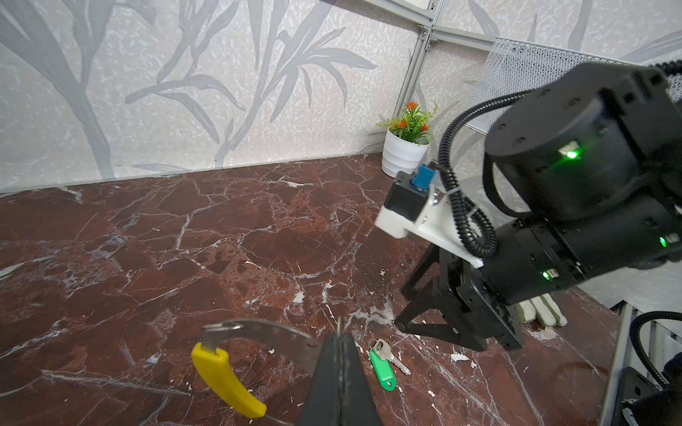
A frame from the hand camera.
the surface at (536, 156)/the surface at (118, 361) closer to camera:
surface at (536, 156)
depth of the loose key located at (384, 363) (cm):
31
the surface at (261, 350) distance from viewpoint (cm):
29
